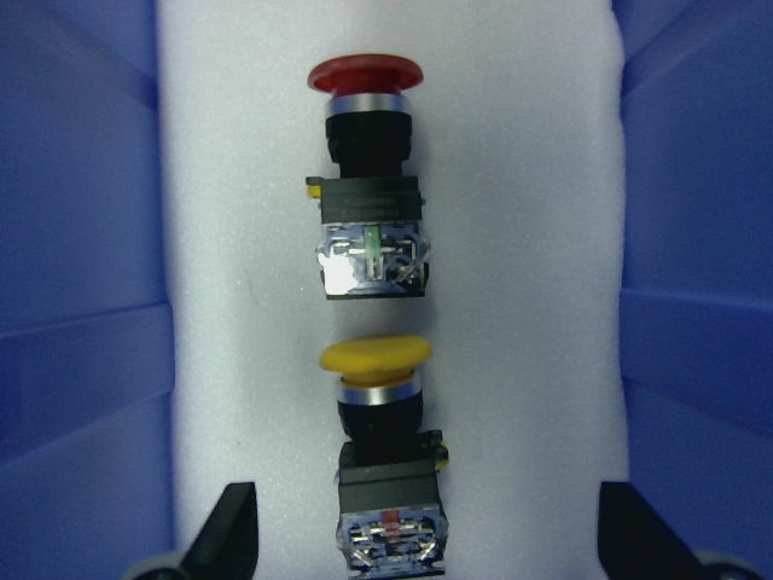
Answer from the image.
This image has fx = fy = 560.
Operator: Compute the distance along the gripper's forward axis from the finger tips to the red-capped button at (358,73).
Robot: 28 millimeters along the approach axis.
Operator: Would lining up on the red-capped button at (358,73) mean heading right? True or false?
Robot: False.
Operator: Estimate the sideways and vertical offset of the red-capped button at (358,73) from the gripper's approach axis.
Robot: The gripper should go 22 millimeters left and 123 millimeters up.
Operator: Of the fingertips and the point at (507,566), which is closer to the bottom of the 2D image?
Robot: The point at (507,566) is nearer the bottom of the 2D image than the fingertips.
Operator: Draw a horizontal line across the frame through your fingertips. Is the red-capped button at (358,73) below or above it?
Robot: In the frame, the red-capped button at (358,73) is above the fingertips.
